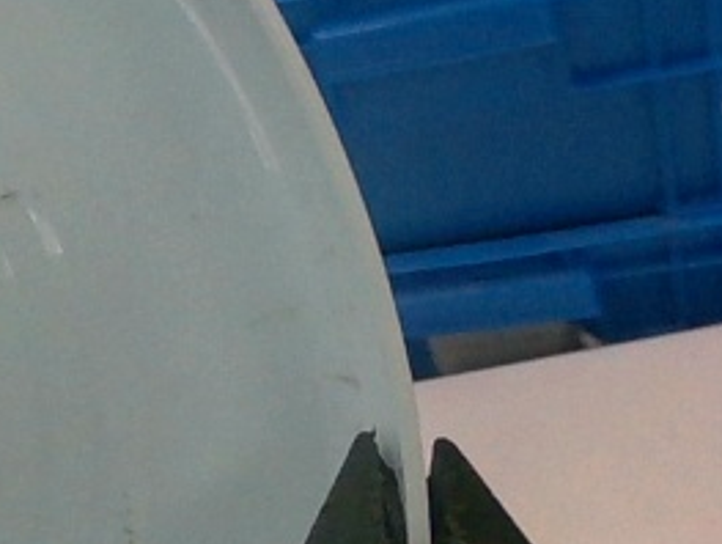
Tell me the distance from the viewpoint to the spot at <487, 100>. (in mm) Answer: 518 mm.
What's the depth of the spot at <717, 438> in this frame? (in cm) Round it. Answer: I'd say 51 cm.
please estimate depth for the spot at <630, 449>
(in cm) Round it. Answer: I'd estimate 51 cm.
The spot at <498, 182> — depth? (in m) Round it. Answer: It's roughly 0.55 m from the lens.
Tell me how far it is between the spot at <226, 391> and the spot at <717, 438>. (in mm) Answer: The distance is about 441 mm.
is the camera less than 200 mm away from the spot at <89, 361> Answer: Yes
